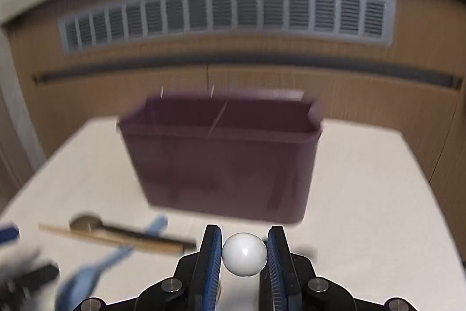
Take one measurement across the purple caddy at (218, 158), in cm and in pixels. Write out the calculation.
Physical size ~ 13.0 cm
Edges: (218, 216), (220, 91)
Size in pixels = sqrt((220 - 218)**2 + (216 - 91)**2) = 125 px
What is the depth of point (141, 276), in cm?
22.0
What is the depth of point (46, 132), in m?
0.55
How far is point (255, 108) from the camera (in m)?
0.27
